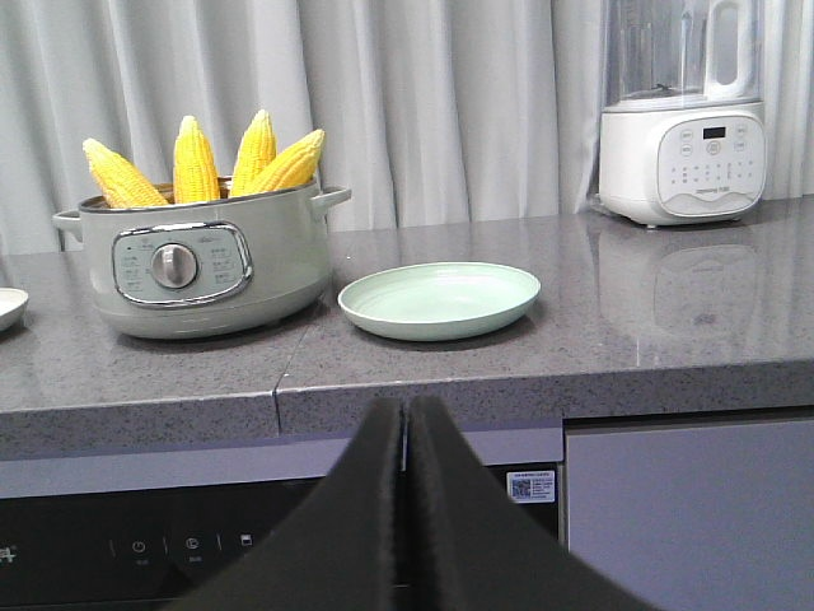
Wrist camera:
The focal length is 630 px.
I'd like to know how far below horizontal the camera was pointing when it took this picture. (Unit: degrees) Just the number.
18

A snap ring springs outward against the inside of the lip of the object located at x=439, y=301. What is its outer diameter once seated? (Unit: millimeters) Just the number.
186

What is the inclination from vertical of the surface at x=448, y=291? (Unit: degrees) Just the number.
81

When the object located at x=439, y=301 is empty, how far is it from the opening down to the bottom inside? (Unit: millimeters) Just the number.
23

